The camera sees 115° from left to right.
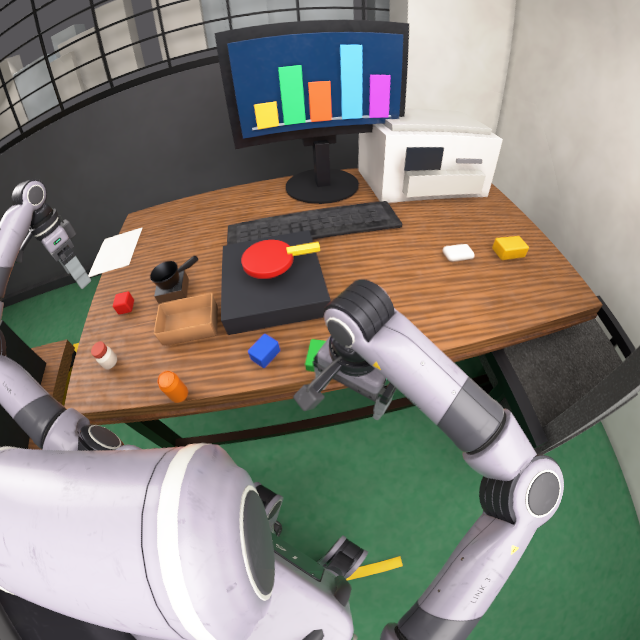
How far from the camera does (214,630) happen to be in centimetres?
9.1

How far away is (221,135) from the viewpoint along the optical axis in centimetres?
178.2

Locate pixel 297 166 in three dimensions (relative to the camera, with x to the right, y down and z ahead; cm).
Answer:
(-16.0, -108.8, 208.5)

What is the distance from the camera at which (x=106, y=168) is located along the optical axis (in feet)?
5.587

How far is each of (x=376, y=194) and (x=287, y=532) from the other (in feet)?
4.989

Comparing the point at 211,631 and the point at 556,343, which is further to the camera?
the point at 556,343

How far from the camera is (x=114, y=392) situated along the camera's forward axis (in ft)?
2.536

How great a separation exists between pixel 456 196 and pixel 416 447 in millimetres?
1180

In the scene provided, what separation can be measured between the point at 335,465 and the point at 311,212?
3.612 feet

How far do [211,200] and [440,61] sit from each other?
5.135 ft

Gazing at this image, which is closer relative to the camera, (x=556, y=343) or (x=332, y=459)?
(x=556, y=343)

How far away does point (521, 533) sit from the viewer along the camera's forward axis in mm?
233

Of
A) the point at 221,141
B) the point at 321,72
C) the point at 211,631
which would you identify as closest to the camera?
the point at 211,631

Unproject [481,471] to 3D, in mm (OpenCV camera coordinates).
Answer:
(175, 164, 288)

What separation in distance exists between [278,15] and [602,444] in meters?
3.297

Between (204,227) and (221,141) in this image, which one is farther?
(221,141)

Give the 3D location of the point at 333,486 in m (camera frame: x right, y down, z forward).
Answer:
(0.060, 0.743, 1.294)

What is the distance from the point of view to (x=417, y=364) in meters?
0.302

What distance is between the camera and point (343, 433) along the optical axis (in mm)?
1450

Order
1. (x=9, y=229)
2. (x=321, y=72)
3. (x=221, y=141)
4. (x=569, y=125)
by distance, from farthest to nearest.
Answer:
(x=221, y=141) → (x=569, y=125) → (x=321, y=72) → (x=9, y=229)

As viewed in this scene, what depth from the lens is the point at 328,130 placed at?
111.5 centimetres

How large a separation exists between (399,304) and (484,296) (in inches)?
11.52

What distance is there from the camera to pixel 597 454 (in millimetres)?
1195
